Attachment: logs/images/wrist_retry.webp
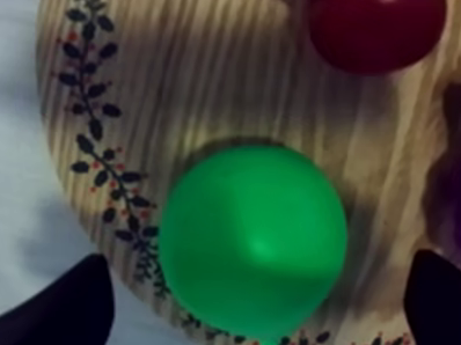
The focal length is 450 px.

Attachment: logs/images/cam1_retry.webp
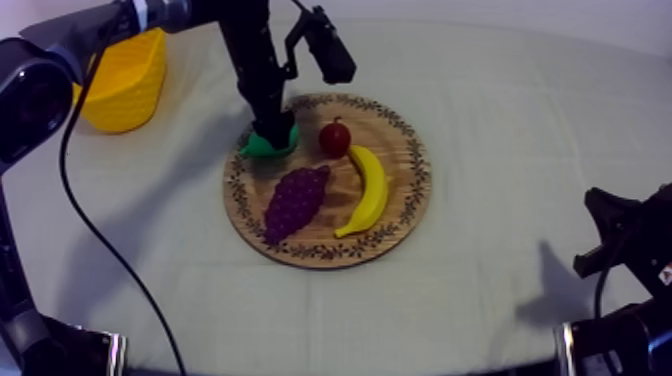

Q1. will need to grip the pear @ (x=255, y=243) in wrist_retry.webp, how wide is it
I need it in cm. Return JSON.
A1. {"answer_cm": 6.5}

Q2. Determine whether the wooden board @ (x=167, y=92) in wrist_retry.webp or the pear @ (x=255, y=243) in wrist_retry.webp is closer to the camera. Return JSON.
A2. {"answer": "pear"}

